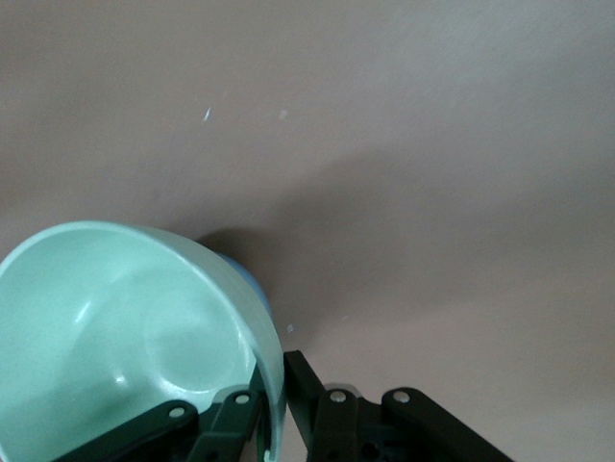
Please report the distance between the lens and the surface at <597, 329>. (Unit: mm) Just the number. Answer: 275
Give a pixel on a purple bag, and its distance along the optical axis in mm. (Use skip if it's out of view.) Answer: skip
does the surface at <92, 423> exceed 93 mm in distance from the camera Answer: Yes.
